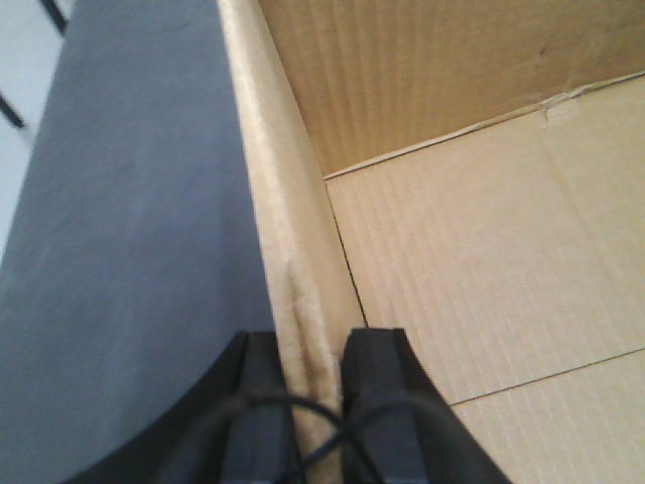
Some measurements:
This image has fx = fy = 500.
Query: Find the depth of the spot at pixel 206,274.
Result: 48.1 cm.
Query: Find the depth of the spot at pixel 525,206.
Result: 30.4 cm.
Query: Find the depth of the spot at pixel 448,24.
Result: 23.0 cm.
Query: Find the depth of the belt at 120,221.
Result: 55.5 cm.
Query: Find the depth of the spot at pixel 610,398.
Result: 26.3 cm.
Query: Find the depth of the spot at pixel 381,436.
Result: 7.7 cm.
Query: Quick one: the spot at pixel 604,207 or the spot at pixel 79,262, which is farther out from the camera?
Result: The spot at pixel 79,262.
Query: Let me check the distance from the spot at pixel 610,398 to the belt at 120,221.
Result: 47.8 cm.
